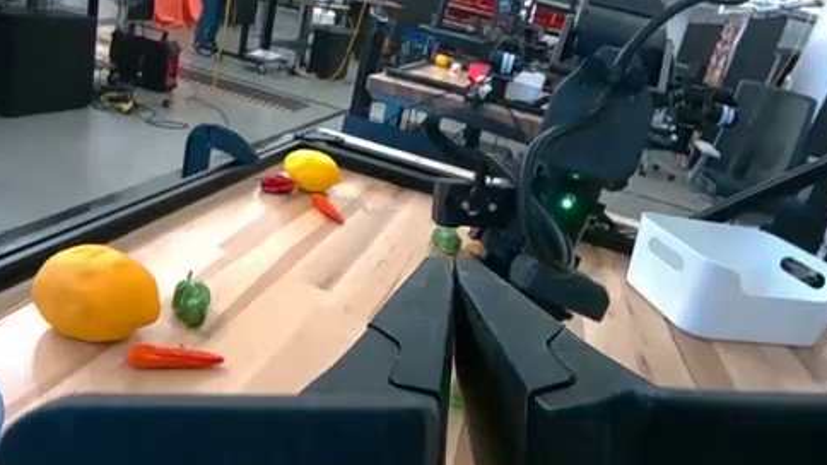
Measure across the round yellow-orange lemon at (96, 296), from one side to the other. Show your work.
Actual span ~ 5.9 cm
Opposite edges: (96, 245), (96, 341)
Span in the image = 341 - 245 = 96 px
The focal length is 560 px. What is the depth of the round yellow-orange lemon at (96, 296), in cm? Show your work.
Depth = focal length * actual span / span in the image = 560 * 5.9 / 96 = 34.4 cm
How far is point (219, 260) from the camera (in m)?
0.479
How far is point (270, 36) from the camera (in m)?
5.470
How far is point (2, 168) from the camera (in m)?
2.555
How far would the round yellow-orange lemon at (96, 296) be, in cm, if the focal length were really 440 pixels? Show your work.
Depth = focal length * actual span / span in the image = 440 * 5.9 / 96 = 27.0 cm
